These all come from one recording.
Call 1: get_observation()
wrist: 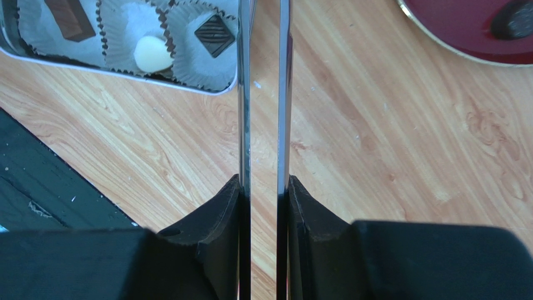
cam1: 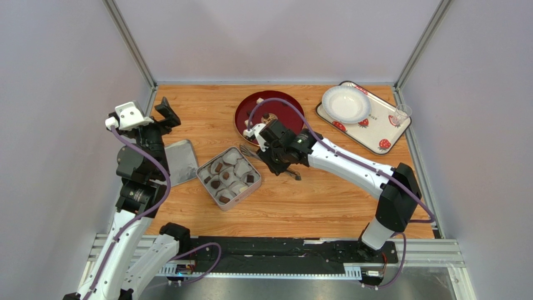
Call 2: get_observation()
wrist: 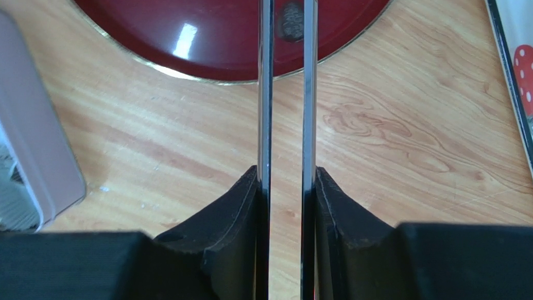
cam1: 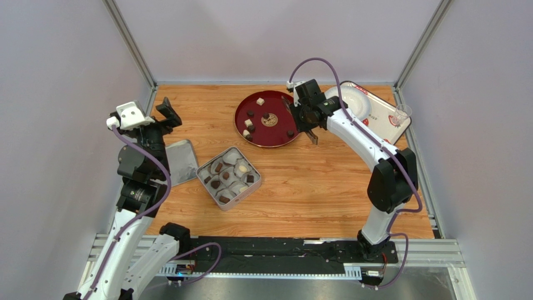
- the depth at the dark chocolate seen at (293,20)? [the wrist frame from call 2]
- 253 millimeters
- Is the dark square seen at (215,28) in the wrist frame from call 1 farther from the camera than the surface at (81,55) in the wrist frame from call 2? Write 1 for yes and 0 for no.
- 0
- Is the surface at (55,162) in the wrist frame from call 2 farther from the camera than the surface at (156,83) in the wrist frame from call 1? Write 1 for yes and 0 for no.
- 1
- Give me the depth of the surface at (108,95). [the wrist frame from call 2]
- 296 millimeters
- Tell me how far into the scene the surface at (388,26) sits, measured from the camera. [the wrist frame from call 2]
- 270 millimeters
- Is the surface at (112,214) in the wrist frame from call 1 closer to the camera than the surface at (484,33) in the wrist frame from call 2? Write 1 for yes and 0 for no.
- 0
